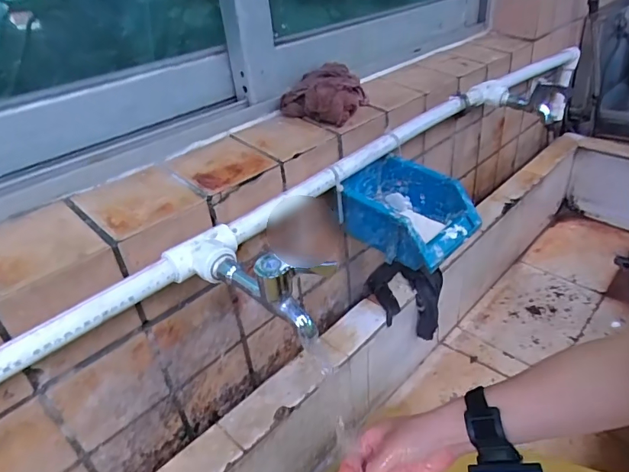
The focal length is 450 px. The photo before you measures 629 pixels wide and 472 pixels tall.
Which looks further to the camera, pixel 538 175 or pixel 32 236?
pixel 538 175

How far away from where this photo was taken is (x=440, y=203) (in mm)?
631

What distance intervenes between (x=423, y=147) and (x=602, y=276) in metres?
0.590

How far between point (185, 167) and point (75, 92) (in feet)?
0.459

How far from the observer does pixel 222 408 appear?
0.610 metres

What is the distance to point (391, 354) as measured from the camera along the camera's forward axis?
750 mm

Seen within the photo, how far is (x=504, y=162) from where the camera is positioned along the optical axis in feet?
3.442

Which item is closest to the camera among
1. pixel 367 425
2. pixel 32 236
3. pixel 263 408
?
pixel 32 236

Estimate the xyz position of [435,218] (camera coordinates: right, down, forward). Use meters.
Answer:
(0.176, -0.025, 0.651)

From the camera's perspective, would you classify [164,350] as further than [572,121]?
No

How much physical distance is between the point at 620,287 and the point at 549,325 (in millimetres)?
224

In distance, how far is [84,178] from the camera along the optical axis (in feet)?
1.604

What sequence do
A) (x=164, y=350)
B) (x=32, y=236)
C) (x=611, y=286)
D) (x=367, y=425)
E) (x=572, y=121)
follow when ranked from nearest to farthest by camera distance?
(x=32, y=236)
(x=164, y=350)
(x=367, y=425)
(x=611, y=286)
(x=572, y=121)

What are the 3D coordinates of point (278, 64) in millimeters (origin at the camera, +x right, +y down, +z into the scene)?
(-50, -236, 625)

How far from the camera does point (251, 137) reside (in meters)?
0.586

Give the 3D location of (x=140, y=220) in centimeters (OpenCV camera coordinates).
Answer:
(-17.1, -1.5, 44.9)

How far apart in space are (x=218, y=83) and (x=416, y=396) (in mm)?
606

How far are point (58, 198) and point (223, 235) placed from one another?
171 mm

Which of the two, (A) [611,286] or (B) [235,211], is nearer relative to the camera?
(B) [235,211]

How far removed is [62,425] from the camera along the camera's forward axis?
44.3 cm

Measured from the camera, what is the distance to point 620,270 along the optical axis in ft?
3.369

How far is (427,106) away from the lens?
0.746m

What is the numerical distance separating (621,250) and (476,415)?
87.0 centimetres
